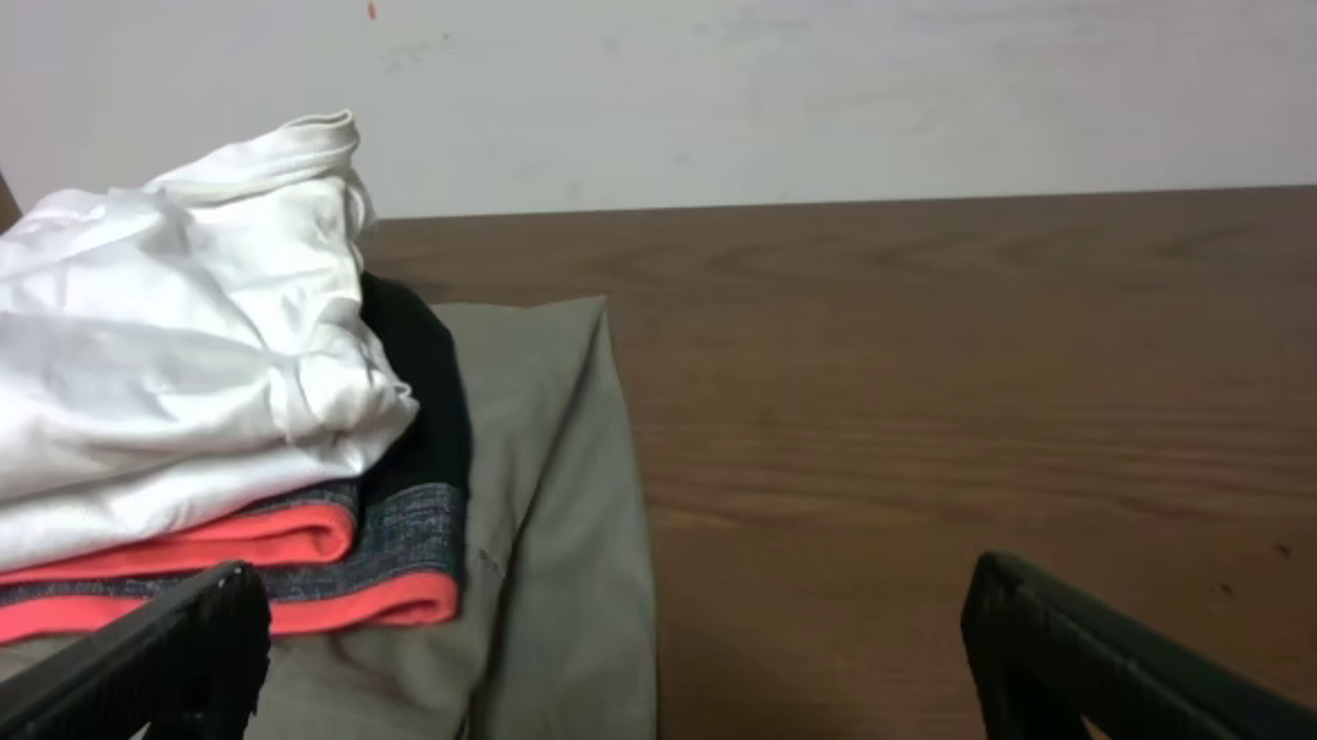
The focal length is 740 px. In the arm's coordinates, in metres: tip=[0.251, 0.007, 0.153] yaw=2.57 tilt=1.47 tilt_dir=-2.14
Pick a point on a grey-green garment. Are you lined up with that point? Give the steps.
Grey-green garment: pixel (537, 668)
Spot straight below the gripper: below the image
Error right in the image ≈ -0.028 m
Error up in the image ≈ 0.093 m
Image right, in the arm's axes = (cos(yaw), sin(yaw)) = (cos(2.57), sin(2.57)) = (-0.841, 0.541)
Image up, in the arm's axes = (-sin(yaw), cos(yaw)) = (-0.541, -0.841)
Move = error right × image right + error up × image up = -0.028 × (-0.841, 0.541) + 0.093 × (-0.541, -0.841) = (-0.027, -0.093) m
Goal = tip + move = (0.251, 0.007) + (-0.027, -0.093) = (0.224, -0.086) m
Length of the move = √((-0.027)² + (-0.093)²) = 0.097 m
Lined up (within 0.02 m)? 0.097 ≥ 0.02, so no
